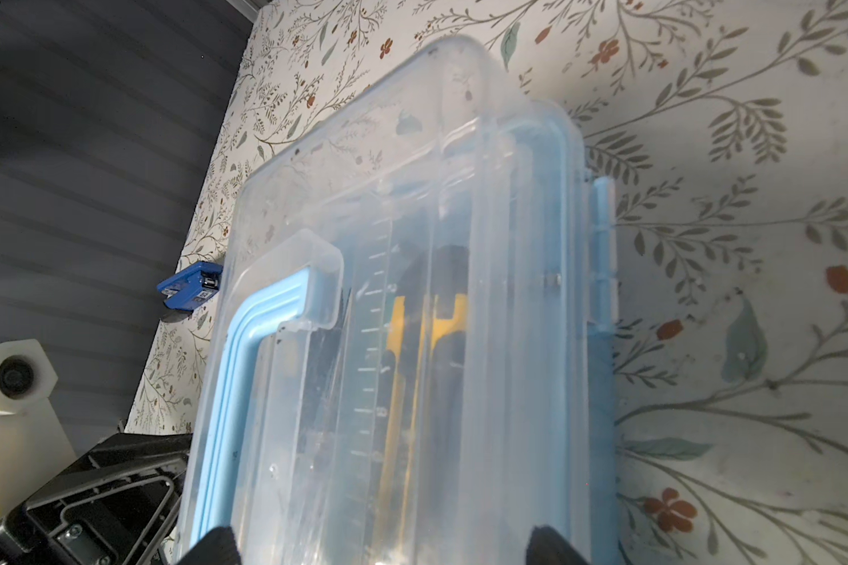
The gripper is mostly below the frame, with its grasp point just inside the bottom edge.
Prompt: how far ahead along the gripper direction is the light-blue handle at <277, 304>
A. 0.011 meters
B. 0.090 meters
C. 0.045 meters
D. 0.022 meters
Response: B

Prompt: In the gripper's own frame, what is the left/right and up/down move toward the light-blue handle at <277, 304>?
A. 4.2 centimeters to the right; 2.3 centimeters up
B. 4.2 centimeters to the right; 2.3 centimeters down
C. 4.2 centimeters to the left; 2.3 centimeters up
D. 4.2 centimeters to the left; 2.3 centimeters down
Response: C

